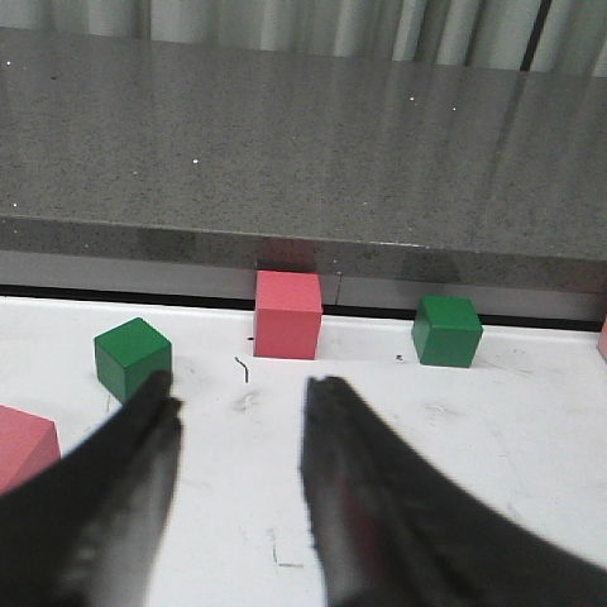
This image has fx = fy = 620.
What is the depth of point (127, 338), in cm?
53.0
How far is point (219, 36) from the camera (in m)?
1.137
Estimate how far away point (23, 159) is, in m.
0.685
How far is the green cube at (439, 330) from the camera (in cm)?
59.3
